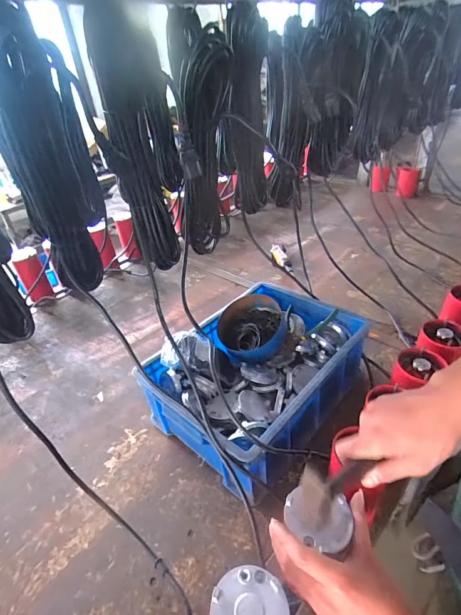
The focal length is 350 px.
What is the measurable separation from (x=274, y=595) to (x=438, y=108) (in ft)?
5.042

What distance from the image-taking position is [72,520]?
0.593m

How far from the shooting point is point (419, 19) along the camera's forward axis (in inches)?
38.21

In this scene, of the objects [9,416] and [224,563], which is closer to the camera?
[224,563]

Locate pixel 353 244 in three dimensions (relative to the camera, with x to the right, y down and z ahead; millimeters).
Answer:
(468, -239, 1331)

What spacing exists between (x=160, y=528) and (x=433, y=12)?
1.471m

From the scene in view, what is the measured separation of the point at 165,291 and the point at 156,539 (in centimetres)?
78.1

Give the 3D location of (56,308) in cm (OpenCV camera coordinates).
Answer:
(-57.5, 0.3, 115.3)

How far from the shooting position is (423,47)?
1063 millimetres

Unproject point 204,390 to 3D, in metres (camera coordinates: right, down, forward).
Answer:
(-0.051, 0.162, 0.683)

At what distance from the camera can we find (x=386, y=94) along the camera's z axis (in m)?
1.016

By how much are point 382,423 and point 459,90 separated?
1.940 metres

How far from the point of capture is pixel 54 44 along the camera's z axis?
0.680 m

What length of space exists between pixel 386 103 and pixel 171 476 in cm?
115.5

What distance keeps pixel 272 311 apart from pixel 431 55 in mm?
1022

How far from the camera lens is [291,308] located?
2.761 ft

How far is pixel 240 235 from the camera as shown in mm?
1432

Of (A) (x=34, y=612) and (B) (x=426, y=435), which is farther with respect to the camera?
(A) (x=34, y=612)

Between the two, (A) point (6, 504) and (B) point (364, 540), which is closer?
(B) point (364, 540)

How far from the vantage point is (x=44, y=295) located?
117.0 centimetres

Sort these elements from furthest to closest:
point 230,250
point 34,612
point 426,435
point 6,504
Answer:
point 230,250, point 6,504, point 34,612, point 426,435

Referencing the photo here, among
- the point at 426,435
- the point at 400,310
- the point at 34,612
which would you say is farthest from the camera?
the point at 400,310

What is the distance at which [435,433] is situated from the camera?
34.8cm
